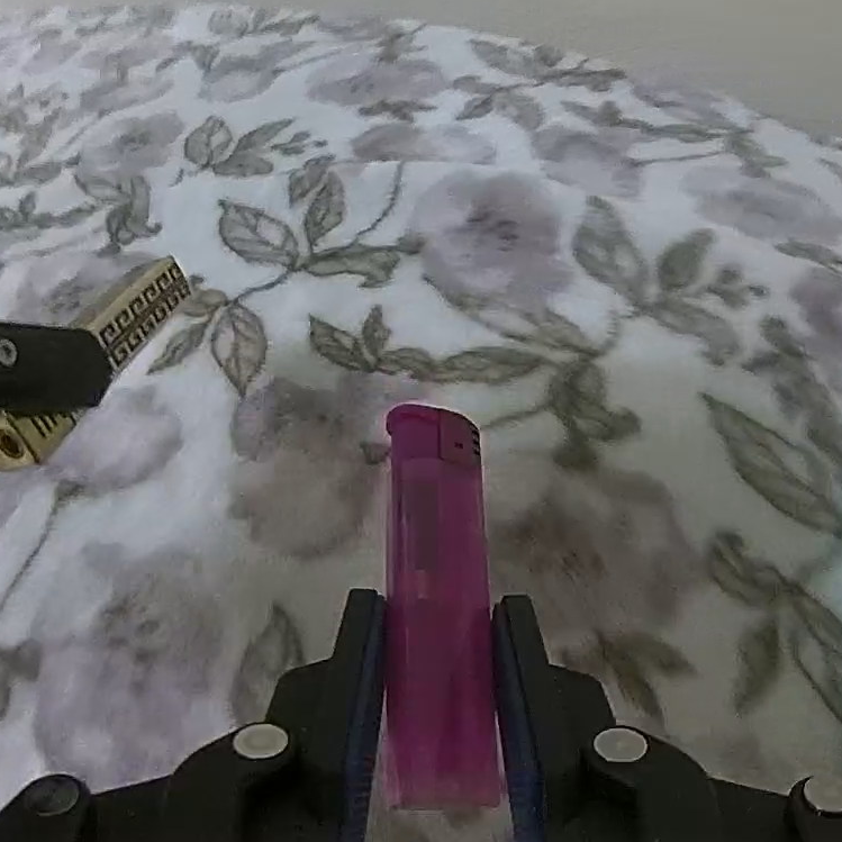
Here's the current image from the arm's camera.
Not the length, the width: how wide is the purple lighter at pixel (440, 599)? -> I'd say 0.018 m.
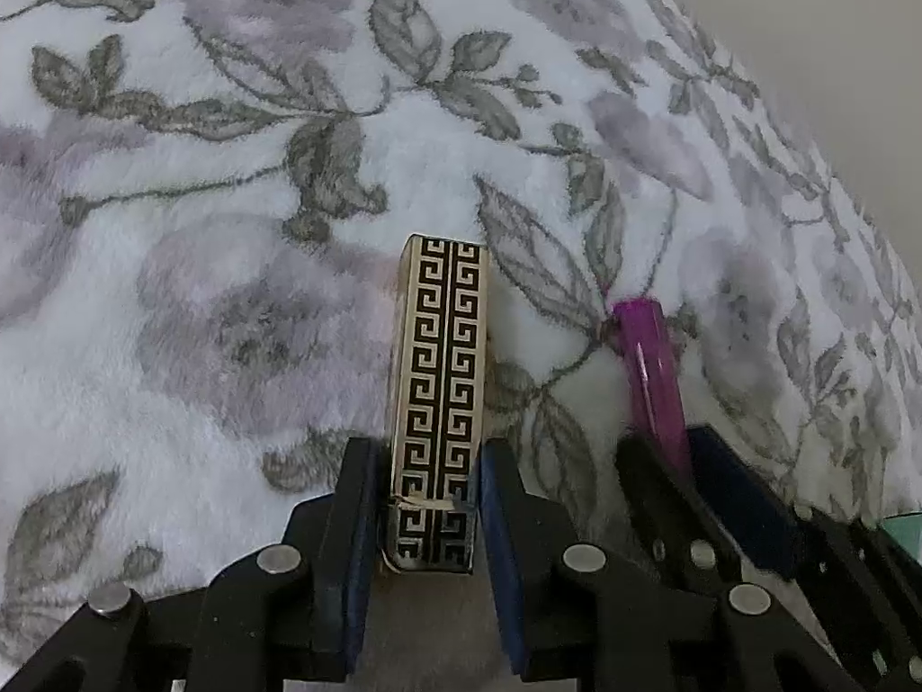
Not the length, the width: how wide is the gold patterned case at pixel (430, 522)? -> I'd say 0.021 m.
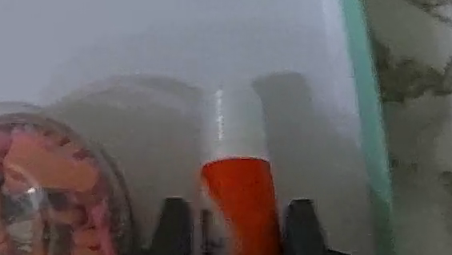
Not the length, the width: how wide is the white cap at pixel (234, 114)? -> I'd say 0.017 m.
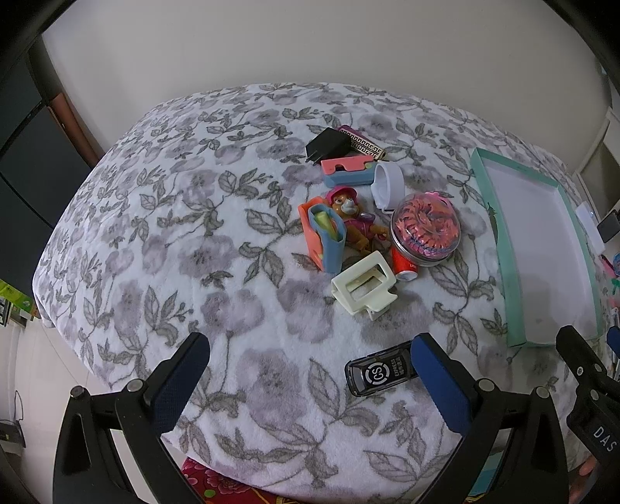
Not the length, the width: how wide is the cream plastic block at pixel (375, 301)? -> I'd say 0.053 m.
